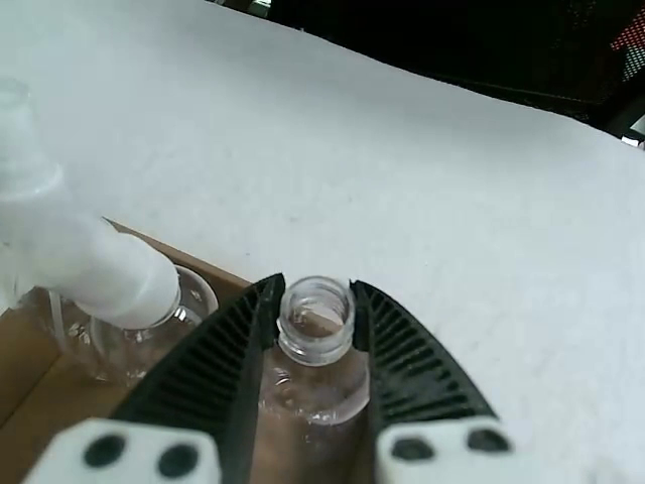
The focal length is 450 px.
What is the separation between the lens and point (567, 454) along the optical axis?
0.746ft

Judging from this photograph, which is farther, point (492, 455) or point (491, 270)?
point (491, 270)

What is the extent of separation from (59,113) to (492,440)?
35.5 cm

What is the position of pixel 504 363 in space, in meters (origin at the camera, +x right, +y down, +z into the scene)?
(0.096, 0.067, 0.252)

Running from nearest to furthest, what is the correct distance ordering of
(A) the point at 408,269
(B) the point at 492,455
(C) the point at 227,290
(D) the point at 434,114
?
(B) the point at 492,455, (C) the point at 227,290, (A) the point at 408,269, (D) the point at 434,114

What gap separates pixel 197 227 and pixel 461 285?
167mm

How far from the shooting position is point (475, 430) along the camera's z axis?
3.13 inches

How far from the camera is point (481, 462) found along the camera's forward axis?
73 millimetres

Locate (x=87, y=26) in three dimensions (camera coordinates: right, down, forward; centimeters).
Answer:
(-21.0, -18.5, 38.9)

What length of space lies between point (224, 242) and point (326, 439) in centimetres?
12.8

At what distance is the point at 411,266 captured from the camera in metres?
0.283

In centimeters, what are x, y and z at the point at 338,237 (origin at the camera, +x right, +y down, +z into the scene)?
(0.4, -0.3, 29.0)

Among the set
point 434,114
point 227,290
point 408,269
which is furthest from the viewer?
point 434,114

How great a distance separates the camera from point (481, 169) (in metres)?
0.342

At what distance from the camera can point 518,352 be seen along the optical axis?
0.844 ft

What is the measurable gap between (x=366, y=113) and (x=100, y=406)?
273 mm

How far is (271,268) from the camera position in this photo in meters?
0.270

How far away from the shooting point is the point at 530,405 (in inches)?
9.43

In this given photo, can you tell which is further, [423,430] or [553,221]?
[553,221]

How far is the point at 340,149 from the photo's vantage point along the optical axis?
33.8 centimetres

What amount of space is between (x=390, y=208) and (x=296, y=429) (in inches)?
6.16

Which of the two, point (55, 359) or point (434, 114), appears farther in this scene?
point (434, 114)

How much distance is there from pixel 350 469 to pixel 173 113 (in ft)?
0.886
